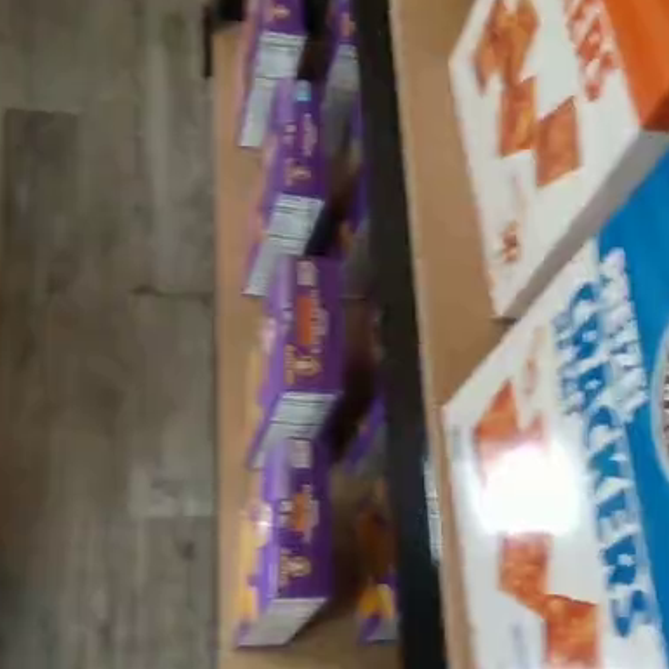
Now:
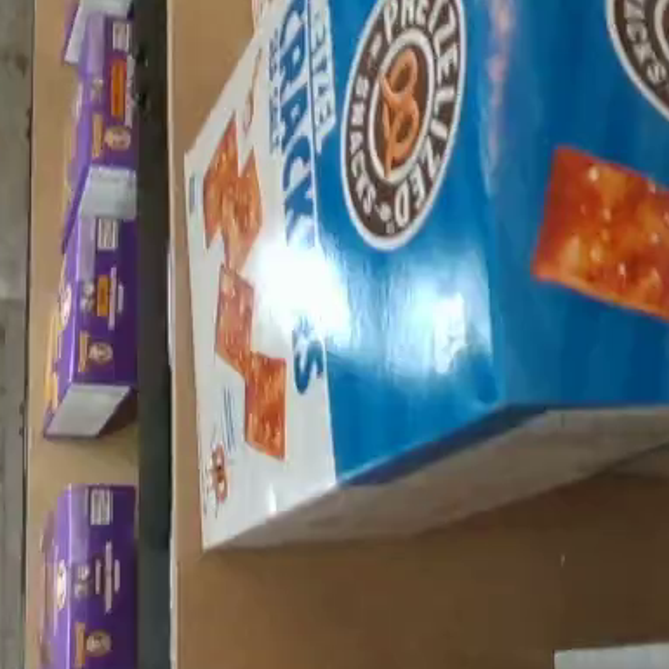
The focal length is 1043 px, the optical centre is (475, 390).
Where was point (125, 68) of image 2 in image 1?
[311, 302]
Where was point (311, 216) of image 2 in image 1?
[624, 477]
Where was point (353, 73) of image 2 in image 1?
[664, 358]
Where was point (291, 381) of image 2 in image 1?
[606, 624]
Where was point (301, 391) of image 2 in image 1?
[622, 635]
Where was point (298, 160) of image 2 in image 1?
[600, 426]
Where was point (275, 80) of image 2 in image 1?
[564, 354]
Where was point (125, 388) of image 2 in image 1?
[322, 599]
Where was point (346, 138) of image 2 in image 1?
[661, 412]
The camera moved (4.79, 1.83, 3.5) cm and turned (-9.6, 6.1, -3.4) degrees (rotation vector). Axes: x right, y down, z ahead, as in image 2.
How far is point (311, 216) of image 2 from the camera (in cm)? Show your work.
In image 1: (624, 477)
Lens distortion: small
Corrected for the turn = (624, 477) rotated by (9.6, -6.1, 3.4) degrees = (512, 307)
Disparity in x = 512 - 311 = 201 px
Pixels from centre = 512 - 475 = 37 px
Depth = (focal length * move right - pixels from centre * move ahead) / disparity = (1043 * 4.79 - 37 * 3.5) / 201 = (4995.97 - 129.5) / 201 = 4866.47 / 201 = 24.2 cm
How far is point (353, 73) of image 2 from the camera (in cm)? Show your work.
In image 1: (664, 358)
Lens distortion: small
Corrected for the turn = (664, 358) rotated by (9.6, -6.1, 3.4) degrees = (560, 190)
Disparity in x = 560 - 353 = 207 px
Pixels from centre = 560 - 475 = 85 px
Depth = (focal length * move right - pixels from centre * move ahead) / disparity = (1043 * 4.79 - 85 * 3.5) / 207 = (4995.97 - 297.5) / 207 = 4698.47 / 207 = 22.7 cm
